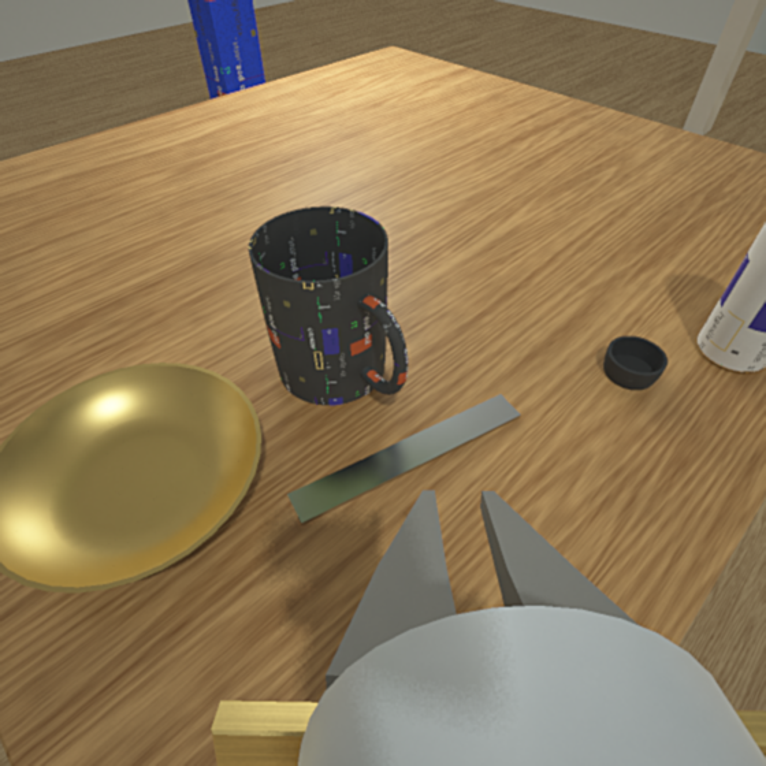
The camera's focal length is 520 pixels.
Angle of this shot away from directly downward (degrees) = 43
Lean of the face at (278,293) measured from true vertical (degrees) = 0
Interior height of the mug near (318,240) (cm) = 11
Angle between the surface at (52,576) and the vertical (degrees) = 41
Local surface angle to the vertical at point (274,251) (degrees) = 0
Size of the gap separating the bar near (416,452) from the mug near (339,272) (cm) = 3
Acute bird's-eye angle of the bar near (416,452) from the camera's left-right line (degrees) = 30
